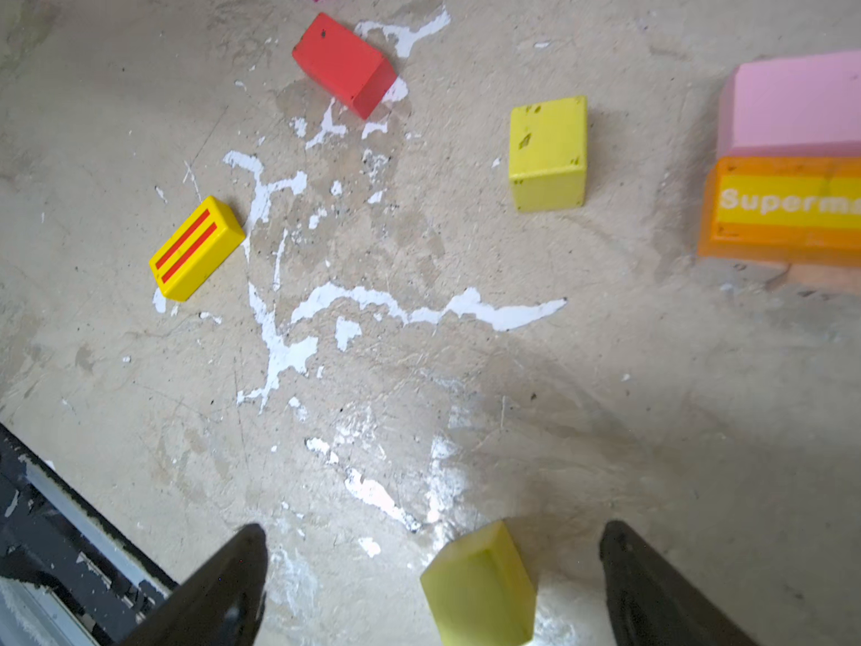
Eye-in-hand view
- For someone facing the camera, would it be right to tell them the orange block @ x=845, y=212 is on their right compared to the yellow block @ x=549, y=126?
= no
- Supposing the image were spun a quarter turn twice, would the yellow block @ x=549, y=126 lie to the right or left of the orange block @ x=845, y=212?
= right
